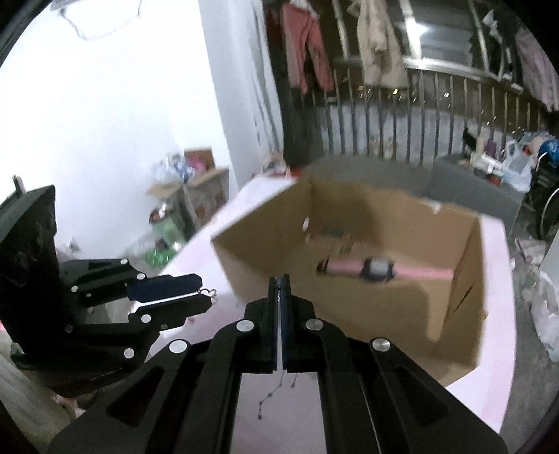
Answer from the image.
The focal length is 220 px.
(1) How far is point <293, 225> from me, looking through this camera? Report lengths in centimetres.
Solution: approx. 39.1 cm
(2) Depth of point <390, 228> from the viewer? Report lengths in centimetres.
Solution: approx. 31.6 cm
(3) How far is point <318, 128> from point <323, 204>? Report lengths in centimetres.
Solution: approx. 219.7 cm
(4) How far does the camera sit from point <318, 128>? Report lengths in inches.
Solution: approx. 89.3 in
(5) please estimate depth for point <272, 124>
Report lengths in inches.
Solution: approx. 53.4 in
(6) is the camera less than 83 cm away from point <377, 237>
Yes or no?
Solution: yes
